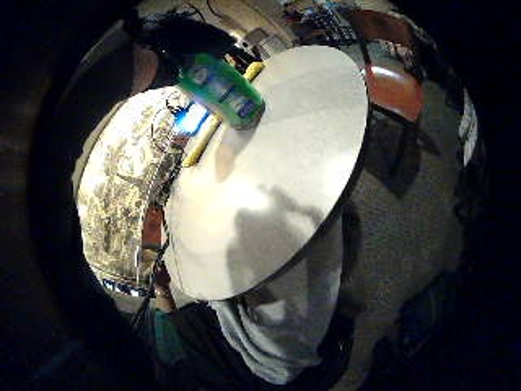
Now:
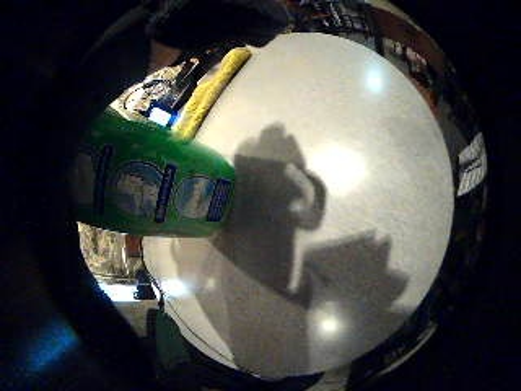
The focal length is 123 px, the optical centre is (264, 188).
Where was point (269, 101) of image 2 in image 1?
[273, 75]
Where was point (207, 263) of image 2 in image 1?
[233, 145]
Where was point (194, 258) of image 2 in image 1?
[222, 154]
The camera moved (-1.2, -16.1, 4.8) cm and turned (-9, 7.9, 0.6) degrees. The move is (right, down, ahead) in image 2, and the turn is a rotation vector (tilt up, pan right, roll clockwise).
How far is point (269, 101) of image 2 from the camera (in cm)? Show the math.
Match in image 1: (273, 75)
Lens distortion: too large to triangulate
Depth ≈ 9.6 cm
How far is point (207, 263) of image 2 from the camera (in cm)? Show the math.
Match in image 1: (233, 145)
Lens distortion: too large to triangulate
Depth ≈ 10.3 cm
